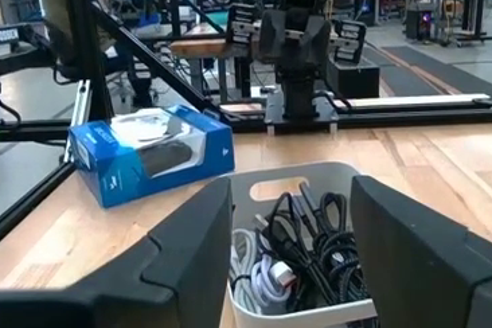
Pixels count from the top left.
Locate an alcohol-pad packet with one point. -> no alcohol-pad packet visible
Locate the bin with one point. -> (300, 270)
